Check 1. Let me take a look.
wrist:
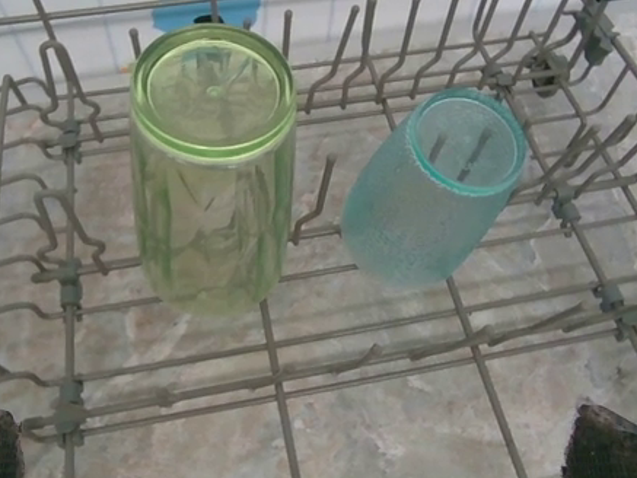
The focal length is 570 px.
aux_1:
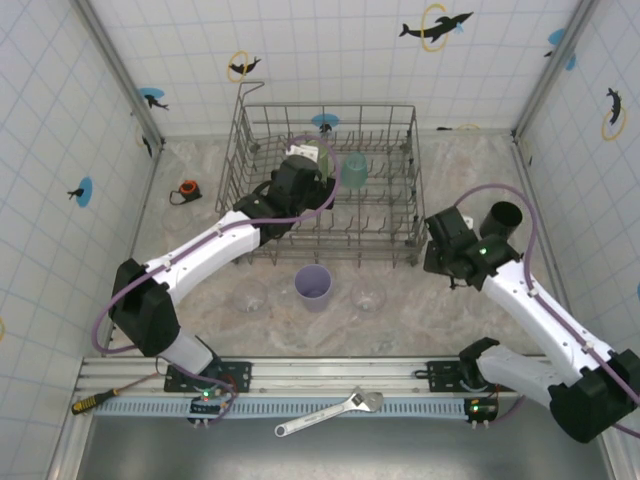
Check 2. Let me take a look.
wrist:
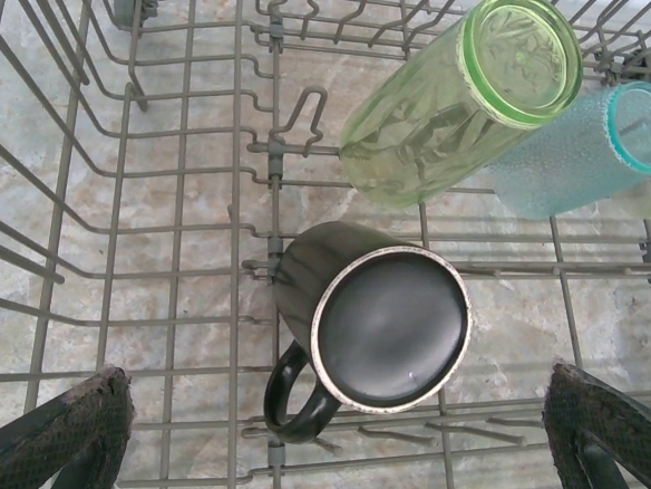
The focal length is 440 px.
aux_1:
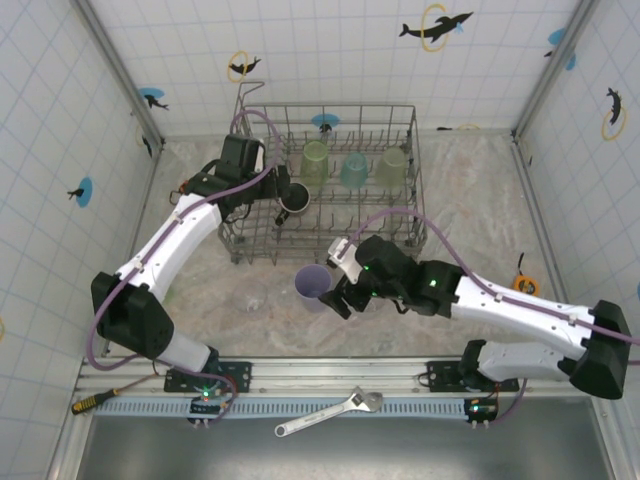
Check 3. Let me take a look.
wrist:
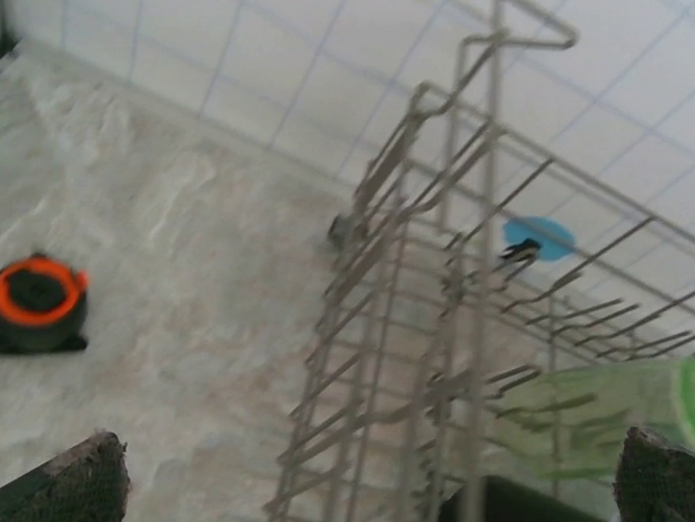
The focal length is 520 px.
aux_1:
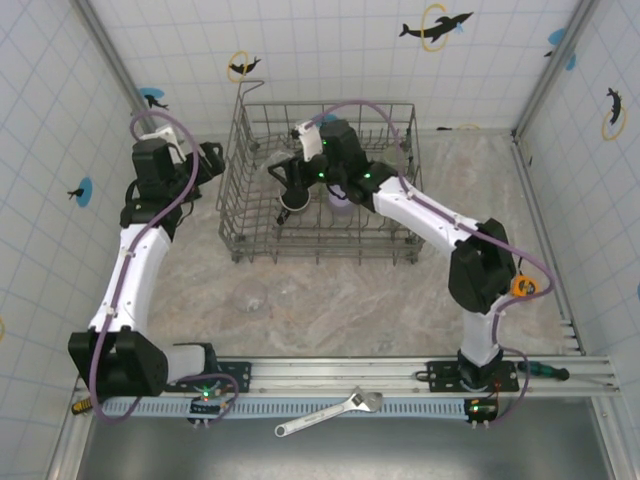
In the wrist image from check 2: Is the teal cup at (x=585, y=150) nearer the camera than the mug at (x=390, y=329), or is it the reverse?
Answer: The mug
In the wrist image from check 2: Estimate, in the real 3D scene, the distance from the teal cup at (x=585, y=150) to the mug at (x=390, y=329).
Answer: Approximately 16.4 centimetres
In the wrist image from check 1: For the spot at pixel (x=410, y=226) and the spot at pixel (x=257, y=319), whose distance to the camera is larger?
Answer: The spot at pixel (x=257, y=319)
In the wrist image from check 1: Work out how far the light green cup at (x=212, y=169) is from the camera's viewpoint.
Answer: Approximately 19.9 centimetres
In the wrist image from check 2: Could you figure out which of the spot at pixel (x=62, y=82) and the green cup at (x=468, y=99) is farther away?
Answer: The spot at pixel (x=62, y=82)
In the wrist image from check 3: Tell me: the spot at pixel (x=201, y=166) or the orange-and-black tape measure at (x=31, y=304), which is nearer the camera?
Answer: The orange-and-black tape measure at (x=31, y=304)
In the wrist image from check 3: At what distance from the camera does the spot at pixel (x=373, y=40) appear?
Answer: Approximately 43.6 centimetres
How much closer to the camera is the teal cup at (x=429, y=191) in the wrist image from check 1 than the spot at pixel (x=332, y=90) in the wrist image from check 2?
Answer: 12.8 centimetres
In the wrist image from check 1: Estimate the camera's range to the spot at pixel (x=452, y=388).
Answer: Approximately 33.8 centimetres
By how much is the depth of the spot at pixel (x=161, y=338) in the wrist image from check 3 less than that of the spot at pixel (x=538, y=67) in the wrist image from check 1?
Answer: 7.2 centimetres
